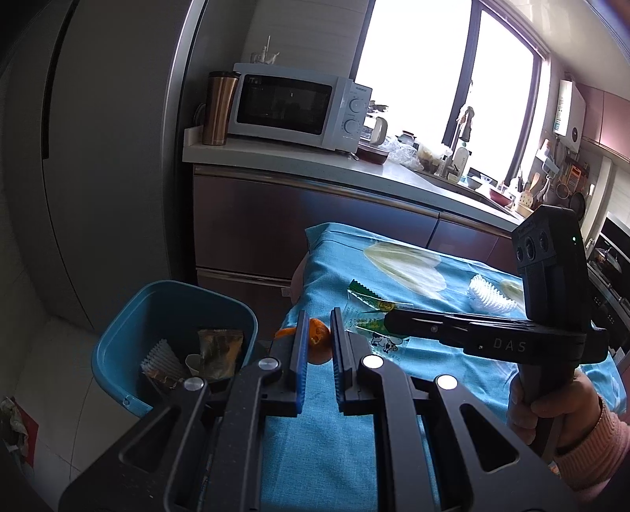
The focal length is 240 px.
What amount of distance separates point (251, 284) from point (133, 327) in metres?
0.480

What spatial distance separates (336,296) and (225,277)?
1.701 ft

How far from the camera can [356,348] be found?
93 mm

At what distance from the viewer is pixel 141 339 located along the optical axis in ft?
0.897

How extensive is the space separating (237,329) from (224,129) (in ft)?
1.622

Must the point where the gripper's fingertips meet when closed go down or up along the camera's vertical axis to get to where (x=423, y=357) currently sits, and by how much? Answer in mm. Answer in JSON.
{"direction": "down", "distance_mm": 79}

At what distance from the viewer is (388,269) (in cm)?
37.2

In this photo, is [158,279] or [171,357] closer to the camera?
[171,357]

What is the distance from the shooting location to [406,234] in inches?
27.43

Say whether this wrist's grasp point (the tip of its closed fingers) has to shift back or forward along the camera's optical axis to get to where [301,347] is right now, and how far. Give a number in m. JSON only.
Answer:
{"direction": "back", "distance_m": 0.040}

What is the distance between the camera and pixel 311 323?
12.1cm

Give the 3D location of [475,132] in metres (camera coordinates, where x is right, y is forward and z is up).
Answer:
(1.010, 1.162, 0.783)

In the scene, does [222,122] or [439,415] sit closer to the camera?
[439,415]

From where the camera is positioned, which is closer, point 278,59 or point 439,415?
point 439,415

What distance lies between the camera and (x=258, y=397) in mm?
63

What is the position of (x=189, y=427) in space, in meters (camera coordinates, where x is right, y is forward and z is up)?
(-0.035, 0.046, -0.047)

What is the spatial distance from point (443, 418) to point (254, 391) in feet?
0.191

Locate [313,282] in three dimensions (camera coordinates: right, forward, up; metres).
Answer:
(-0.006, 0.307, -0.035)

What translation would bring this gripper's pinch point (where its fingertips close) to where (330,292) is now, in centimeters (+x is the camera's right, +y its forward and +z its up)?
(1.6, 16.4, -1.1)

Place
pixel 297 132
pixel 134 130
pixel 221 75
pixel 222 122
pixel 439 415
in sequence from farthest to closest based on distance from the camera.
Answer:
1. pixel 297 132
2. pixel 222 122
3. pixel 221 75
4. pixel 134 130
5. pixel 439 415

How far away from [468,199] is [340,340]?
880 mm

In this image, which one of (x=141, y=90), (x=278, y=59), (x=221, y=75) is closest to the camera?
(x=141, y=90)

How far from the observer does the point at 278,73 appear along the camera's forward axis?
56.5 centimetres

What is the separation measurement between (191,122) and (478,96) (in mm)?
1578

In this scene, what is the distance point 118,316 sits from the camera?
8.84 inches

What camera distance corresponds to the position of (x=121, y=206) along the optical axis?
0.451 m

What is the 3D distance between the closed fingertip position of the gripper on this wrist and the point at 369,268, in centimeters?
24.4
